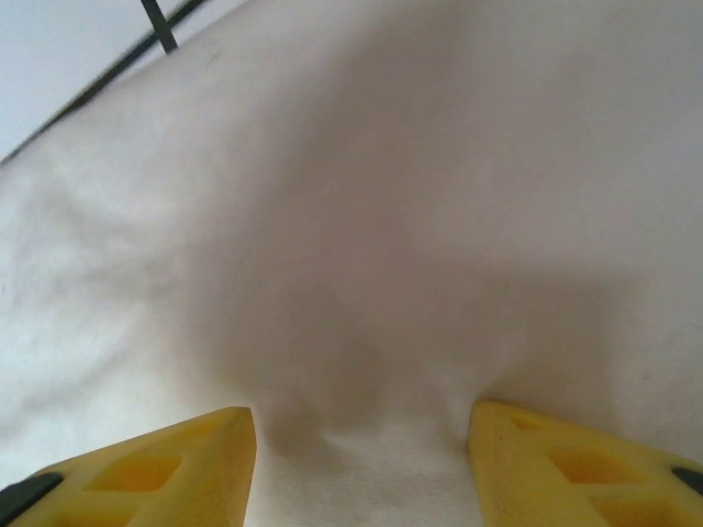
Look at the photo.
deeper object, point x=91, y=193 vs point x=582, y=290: point x=91, y=193
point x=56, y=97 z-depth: 12.1 centimetres
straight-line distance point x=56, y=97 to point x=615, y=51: 13.8 centimetres
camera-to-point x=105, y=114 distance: 11.6 centimetres
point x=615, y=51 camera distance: 7.9 centimetres
